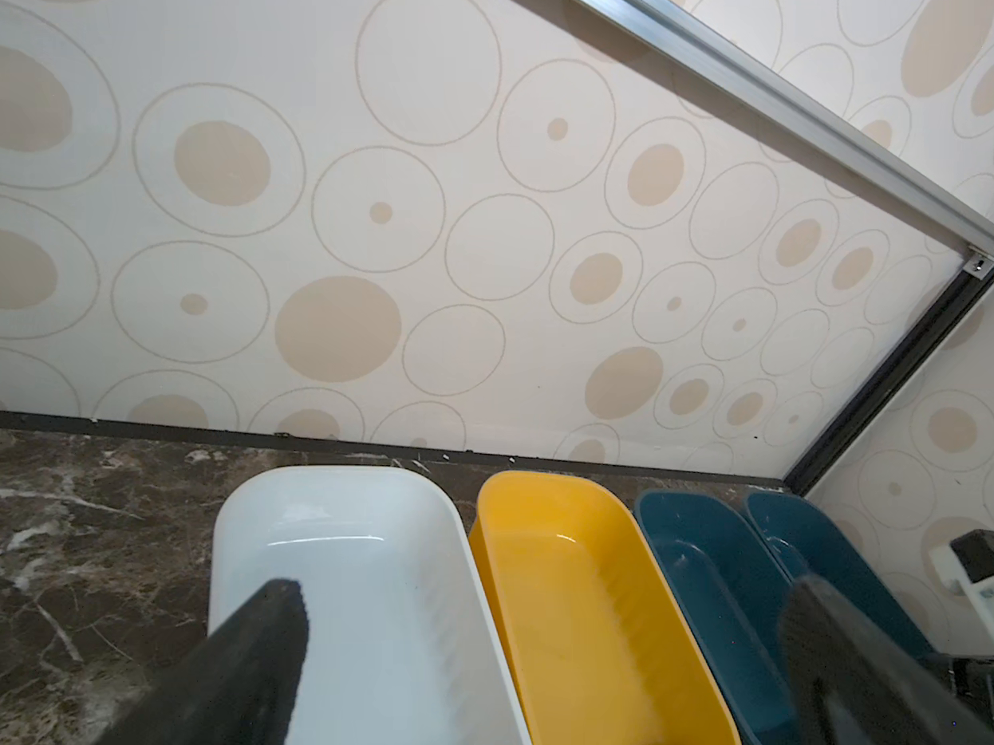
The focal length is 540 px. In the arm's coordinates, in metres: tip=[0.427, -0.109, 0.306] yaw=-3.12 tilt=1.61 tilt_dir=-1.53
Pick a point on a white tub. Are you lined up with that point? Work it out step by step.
White tub: pixel (404, 699)
Where the gripper would land if lowered vertically: below the picture
Error right in the picture ≈ 0.043 m
Error up in the picture ≈ 0.148 m
Picture right, in the arm's axes = (cos(yaw), sin(yaw)) = (cos(-3.12), sin(-3.12)) = (-1.000, -0.022)
Picture up, in the arm's axes = (-sin(yaw), cos(yaw)) = (0.022, -1.000)
Move = error right * picture right + error up * picture up = 0.043 * (-1.000, -0.022) + 0.148 * (0.022, -1.000) = (-0.040, -0.149) m
Target = tip + move = (0.427, -0.109) + (-0.040, -0.149) = (0.387, -0.258) m
Length of the move = sqrt((-0.040)^2 + (-0.149)^2) = 0.154 m
Lined up (within 0.02 m)? 0.154 >= 0.02, so no
